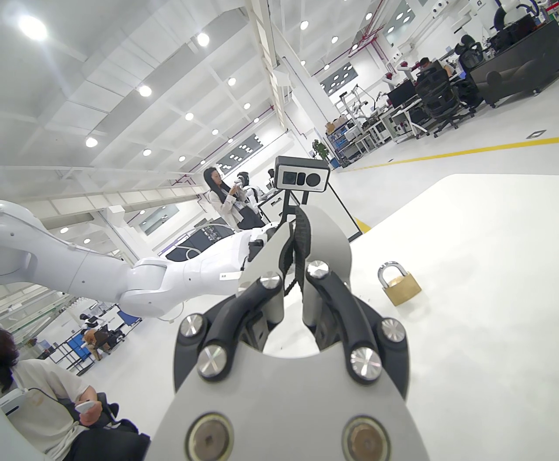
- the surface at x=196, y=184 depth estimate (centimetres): 667
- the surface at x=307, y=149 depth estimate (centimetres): 639
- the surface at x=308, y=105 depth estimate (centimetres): 517
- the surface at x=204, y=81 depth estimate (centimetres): 415
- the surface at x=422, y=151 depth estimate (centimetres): 339
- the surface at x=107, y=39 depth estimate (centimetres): 235
